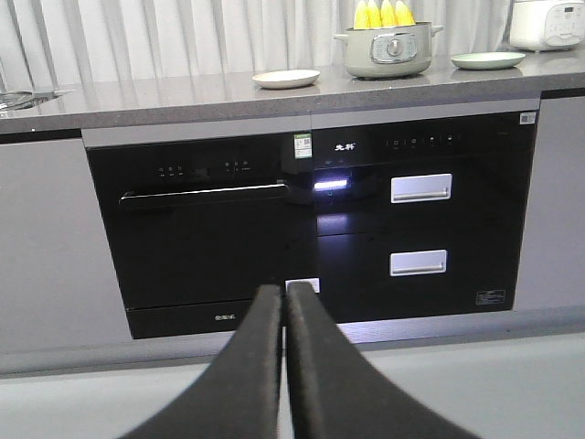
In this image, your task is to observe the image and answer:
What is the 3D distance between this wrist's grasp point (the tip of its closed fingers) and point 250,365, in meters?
0.043

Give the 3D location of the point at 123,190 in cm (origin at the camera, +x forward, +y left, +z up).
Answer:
(120.4, 41.7, 2.9)

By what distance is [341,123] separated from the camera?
115.6 cm

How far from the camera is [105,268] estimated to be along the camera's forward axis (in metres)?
1.287

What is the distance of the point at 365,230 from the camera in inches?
50.31

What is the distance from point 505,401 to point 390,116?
814 millimetres

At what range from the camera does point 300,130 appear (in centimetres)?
116.1

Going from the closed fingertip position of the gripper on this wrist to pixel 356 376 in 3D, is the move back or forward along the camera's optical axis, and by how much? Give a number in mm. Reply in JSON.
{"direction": "back", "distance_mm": 46}

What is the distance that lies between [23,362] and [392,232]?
119.8cm

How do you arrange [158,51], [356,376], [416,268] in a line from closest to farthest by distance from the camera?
1. [356,376]
2. [416,268]
3. [158,51]

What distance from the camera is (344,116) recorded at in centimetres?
114.8

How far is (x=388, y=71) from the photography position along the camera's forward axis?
1.206 metres

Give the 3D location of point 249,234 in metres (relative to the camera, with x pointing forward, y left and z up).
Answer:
(1.267, 0.089, -0.093)

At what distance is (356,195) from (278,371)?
117.6cm

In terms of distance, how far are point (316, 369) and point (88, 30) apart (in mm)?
1840

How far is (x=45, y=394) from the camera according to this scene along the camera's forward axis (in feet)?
4.448

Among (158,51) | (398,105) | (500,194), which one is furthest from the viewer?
(158,51)

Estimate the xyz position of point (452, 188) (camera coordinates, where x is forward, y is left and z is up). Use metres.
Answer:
(1.235, -0.470, 0.035)

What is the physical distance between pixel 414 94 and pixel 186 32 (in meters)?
0.948

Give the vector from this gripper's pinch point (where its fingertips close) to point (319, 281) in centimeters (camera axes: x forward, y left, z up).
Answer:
(122.0, -11.5, -20.7)

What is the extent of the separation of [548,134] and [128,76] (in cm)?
142.2

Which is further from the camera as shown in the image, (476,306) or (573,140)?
(476,306)

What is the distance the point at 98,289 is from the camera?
131.5 centimetres

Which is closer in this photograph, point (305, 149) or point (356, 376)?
point (356, 376)

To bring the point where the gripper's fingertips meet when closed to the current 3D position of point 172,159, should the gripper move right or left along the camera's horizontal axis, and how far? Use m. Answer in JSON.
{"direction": "left", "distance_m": 0.284}

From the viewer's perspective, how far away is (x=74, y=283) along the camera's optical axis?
1303 millimetres

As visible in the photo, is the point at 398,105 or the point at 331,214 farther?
the point at 331,214
